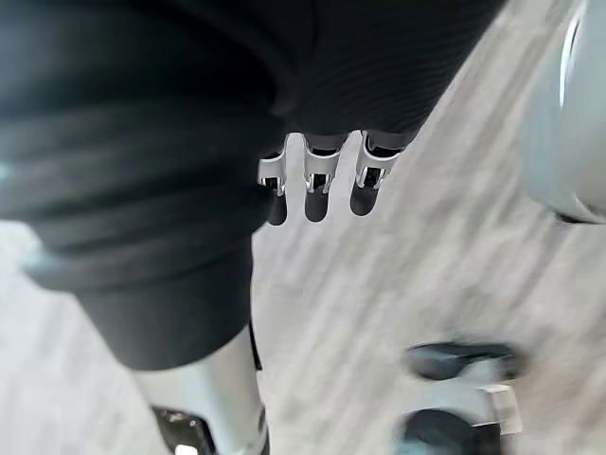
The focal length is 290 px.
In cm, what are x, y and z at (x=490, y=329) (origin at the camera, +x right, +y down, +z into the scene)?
(36.0, 16.8, 52.3)

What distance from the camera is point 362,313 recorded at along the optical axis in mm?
602

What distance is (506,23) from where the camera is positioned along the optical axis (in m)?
0.525

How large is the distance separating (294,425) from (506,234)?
596 millimetres

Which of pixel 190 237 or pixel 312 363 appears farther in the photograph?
pixel 312 363

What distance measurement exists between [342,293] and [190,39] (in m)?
0.604

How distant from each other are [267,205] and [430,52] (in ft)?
0.167

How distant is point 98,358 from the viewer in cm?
89.4

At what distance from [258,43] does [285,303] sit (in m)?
0.643

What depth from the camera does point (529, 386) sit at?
0.499 metres

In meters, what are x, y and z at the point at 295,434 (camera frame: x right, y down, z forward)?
(0.003, 0.451, 0.654)

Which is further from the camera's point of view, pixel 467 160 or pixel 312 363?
pixel 312 363

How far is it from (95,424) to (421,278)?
42.47 inches

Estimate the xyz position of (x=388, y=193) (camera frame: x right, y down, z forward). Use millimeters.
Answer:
(193, -91, 587)

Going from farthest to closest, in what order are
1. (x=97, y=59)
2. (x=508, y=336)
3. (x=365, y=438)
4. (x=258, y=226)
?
(x=365, y=438), (x=508, y=336), (x=258, y=226), (x=97, y=59)

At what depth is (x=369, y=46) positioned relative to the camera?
60 millimetres

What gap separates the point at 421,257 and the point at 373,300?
129mm

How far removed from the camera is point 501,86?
0.527 m

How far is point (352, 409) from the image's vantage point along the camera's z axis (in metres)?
0.607

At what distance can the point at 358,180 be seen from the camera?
0.157m

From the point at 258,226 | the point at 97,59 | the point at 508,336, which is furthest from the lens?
the point at 508,336

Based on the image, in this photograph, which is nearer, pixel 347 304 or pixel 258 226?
pixel 258 226

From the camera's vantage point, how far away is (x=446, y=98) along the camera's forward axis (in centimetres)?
55.7
